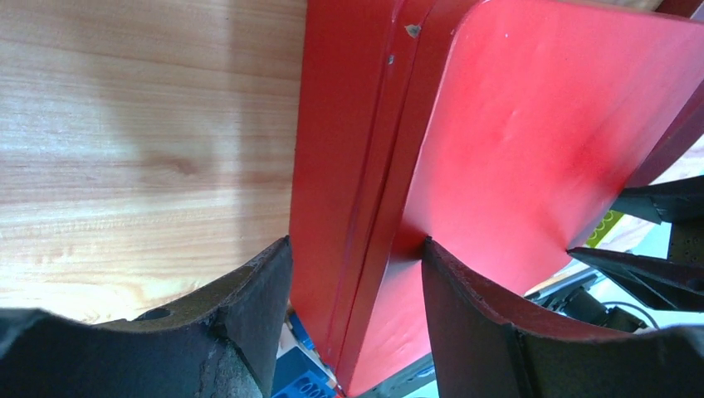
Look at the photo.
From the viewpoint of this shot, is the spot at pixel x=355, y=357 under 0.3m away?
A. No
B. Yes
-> B. Yes
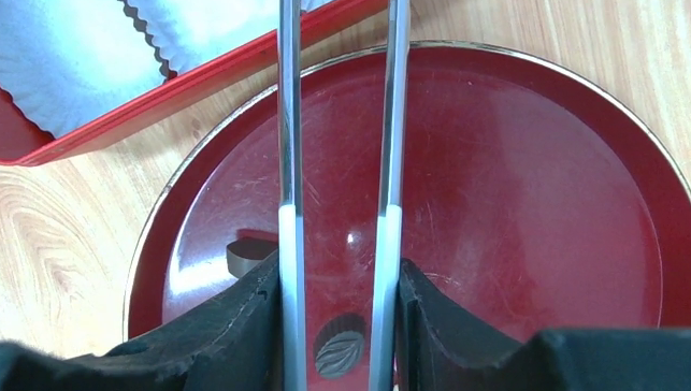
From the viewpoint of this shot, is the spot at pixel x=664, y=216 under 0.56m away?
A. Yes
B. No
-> A. Yes
